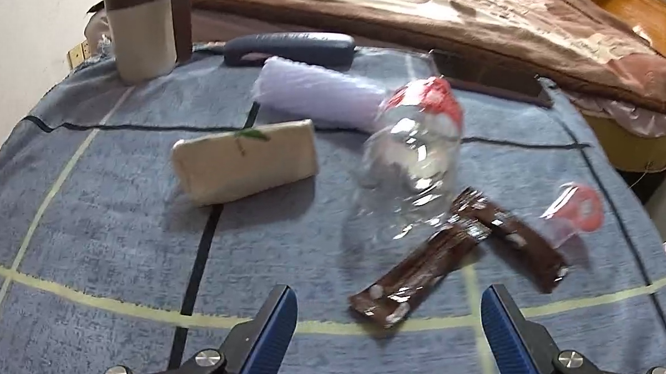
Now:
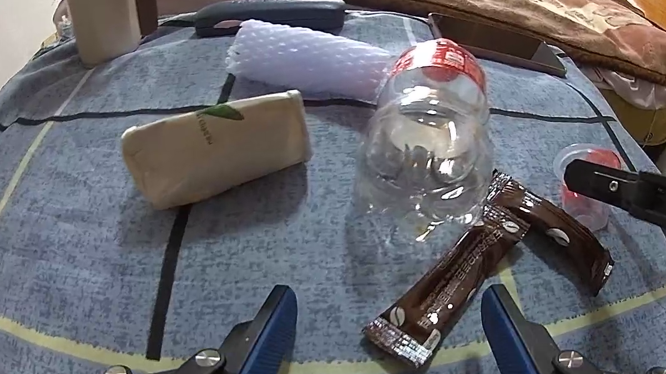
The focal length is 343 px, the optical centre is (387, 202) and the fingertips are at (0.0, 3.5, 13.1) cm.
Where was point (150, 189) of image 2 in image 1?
[194, 190]
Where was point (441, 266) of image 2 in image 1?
[412, 257]
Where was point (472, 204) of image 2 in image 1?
[440, 212]
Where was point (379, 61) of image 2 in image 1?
[377, 97]
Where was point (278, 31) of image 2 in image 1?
[296, 69]
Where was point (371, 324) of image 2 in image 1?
[356, 296]
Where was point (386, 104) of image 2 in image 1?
[377, 132]
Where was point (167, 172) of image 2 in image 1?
[209, 177]
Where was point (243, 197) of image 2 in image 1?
[264, 200]
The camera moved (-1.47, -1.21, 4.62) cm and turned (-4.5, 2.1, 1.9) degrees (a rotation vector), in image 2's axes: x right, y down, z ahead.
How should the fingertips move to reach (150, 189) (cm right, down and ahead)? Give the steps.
Match in image 1: (194, 190)
Lens distortion: too large to triangulate
Depth by eye: about 12.6 cm
Right of the camera: about -10.5 cm
Down from the camera: about -0.6 cm
From the fingertips = (right, down, depth) - fingertips = (-10.5, -0.6, 12.6) - (0.0, 3.5, 13.1) = (-10.5, -4.1, -0.5) cm
Would the fingertips close on that exact spot? no
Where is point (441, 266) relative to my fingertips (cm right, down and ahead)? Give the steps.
Match in image 1: (412, 257)
Lens distortion: small
With the camera's turn undone = (412, 257) rotated by (4.5, -2.1, -1.9) degrees = (401, 229)
Disparity in x = 401 - 441 = -40 px
Pixels from centre = 401 - 387 = 14 px
Depth = (focal length * move right - pixels from centre * move ahead) / disparity = (343 * (-1.47) - 14 * 4.62) / (-40) = (-504.21 - 64.68) / (-40) = -568.89 / (-40) = 14.2 cm
Right of the camera = (x - centre x) * depth / focal length = (441 - 387) * 14.2 / 343 = 2.2 cm
Down from the camera = (y - centre y) * depth / focal length = (266 - 202) * 14.2 / 343 = 2.6 cm
From the fingertips = (right, down, depth) - fingertips = (2.2, 2.6, 14.2) - (0.0, 3.5, 13.1) = (2.2, -0.9, 1.1) cm
Would the fingertips close on that exact spot? maybe
